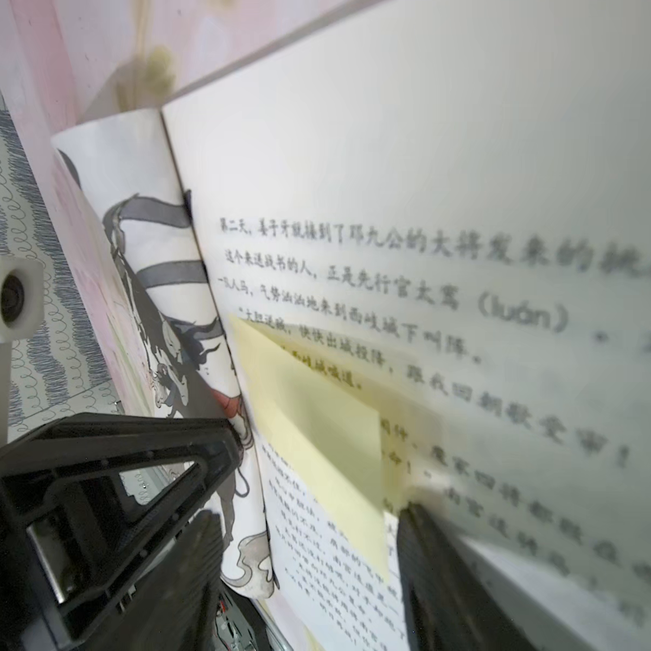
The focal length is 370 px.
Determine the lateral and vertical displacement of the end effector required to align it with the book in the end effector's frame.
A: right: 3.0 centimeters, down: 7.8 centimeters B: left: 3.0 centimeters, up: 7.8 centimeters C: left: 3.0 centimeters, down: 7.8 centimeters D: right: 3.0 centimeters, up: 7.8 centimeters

D

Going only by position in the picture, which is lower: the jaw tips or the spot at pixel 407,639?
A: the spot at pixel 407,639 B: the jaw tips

A

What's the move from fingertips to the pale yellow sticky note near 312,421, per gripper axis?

right: 0.1 centimeters, up: 0.9 centimeters, forward: 2.8 centimeters

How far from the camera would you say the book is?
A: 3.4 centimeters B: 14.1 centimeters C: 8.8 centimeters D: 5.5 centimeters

D

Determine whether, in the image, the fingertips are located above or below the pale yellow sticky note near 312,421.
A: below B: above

A

